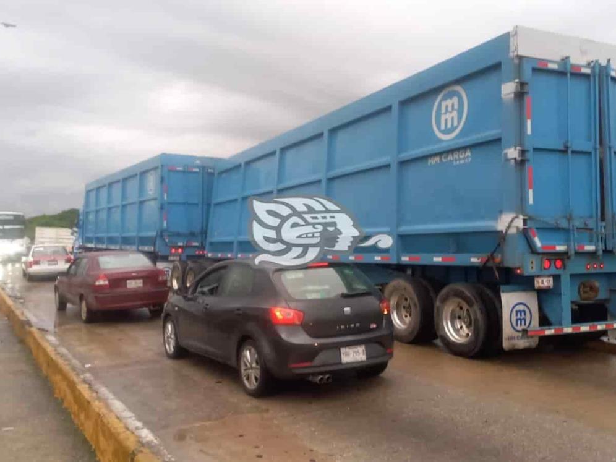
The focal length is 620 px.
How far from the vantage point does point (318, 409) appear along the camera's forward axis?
5.77m

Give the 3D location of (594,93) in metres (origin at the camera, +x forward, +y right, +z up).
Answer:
(7.60, 3.55, 1.70)

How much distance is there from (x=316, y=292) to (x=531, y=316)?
2.89 meters

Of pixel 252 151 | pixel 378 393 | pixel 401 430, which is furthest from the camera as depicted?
pixel 252 151

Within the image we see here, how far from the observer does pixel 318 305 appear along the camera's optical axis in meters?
6.01

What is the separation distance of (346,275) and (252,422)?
1.91m

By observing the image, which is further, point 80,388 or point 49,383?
point 49,383

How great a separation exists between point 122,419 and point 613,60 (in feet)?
23.2

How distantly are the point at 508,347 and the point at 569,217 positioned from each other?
1710 mm

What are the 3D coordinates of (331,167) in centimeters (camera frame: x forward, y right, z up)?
(1090, 41, 111)

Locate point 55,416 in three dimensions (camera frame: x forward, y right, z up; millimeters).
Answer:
(5796, -2345, -1723)

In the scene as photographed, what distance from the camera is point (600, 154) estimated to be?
7.65 m

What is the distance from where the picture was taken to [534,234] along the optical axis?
7.08 m

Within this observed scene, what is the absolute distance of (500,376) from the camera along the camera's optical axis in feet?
22.6

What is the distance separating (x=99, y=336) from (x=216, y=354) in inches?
163

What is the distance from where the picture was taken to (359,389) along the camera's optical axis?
642 centimetres

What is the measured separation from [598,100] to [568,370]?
131 inches

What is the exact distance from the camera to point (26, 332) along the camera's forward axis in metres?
9.35

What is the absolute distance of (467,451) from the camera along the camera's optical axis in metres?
4.56

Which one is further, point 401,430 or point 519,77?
point 519,77

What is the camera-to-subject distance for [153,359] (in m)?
8.25

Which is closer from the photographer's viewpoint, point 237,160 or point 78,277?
point 78,277

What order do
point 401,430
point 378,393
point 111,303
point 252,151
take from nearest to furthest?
1. point 401,430
2. point 378,393
3. point 111,303
4. point 252,151
